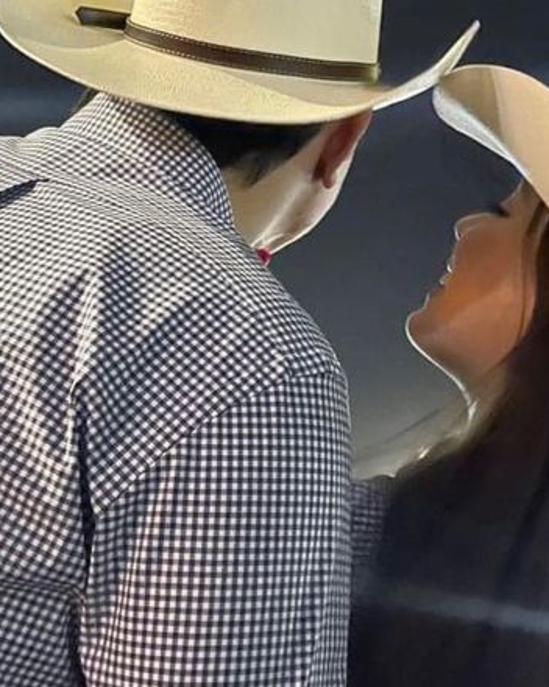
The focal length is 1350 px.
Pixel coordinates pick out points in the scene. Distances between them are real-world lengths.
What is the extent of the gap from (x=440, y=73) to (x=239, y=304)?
33 cm

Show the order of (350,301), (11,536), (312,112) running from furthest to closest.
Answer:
(350,301)
(312,112)
(11,536)

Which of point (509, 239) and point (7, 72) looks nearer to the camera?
point (509, 239)

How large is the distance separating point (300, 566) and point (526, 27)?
710 mm

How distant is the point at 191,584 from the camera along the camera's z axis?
22.4 inches

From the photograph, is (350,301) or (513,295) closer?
(513,295)

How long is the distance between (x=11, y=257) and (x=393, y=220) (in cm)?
54

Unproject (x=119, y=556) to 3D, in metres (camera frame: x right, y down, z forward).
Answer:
(-0.07, 0.09, 0.58)

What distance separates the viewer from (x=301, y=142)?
2.63 feet

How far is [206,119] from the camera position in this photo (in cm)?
75

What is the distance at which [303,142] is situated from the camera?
80 centimetres

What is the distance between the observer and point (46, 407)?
57cm

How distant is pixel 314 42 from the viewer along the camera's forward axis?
81 cm

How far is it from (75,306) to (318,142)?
0.88 ft

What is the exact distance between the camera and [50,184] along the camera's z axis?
662mm

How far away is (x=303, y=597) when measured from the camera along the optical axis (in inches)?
23.4

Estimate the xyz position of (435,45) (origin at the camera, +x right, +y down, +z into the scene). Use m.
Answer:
(0.14, -0.26, 1.16)

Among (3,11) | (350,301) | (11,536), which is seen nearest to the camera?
(11,536)

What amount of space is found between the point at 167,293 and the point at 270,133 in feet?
0.72

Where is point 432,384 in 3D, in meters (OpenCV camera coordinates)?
(0.12, 0.03, 1.03)

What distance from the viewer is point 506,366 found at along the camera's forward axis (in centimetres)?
84

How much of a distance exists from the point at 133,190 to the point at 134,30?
19 cm

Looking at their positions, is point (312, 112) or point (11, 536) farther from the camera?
point (312, 112)
